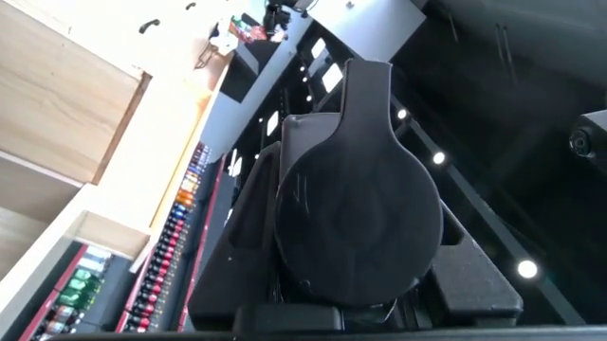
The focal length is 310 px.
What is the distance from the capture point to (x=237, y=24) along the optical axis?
1.681 meters

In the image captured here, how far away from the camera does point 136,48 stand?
1.865ft
